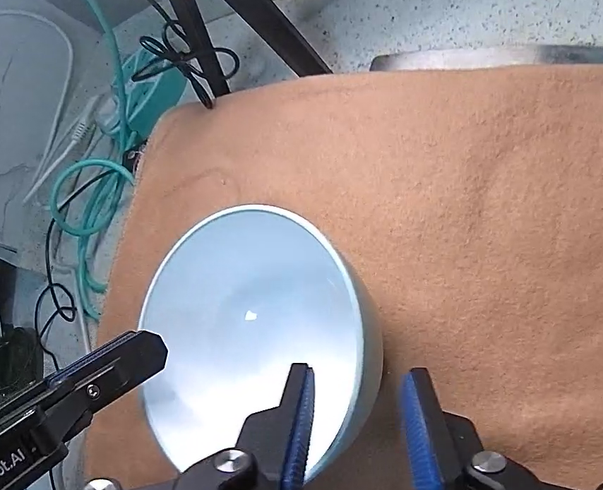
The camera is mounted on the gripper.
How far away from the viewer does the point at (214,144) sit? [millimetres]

283

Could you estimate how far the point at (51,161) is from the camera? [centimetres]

45.7

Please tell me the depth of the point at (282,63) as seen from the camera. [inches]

12.8

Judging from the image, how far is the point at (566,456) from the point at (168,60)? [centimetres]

31.7

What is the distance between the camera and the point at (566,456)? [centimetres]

12.4

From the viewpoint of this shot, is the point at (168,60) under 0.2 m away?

no

